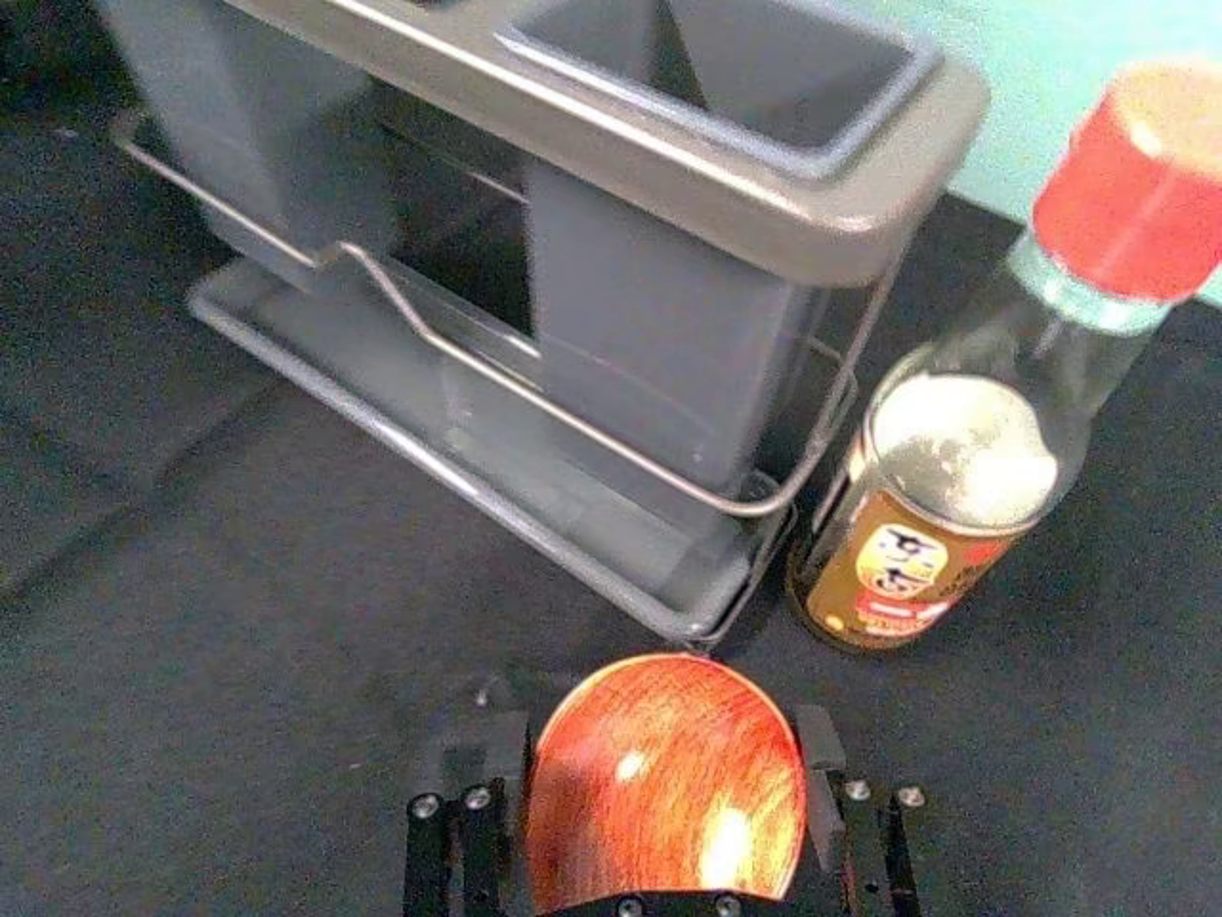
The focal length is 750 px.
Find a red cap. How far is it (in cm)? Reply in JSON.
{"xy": [1127, 214], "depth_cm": 11.5}
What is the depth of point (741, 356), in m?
0.15
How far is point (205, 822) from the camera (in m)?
0.20
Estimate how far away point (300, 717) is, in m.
0.22
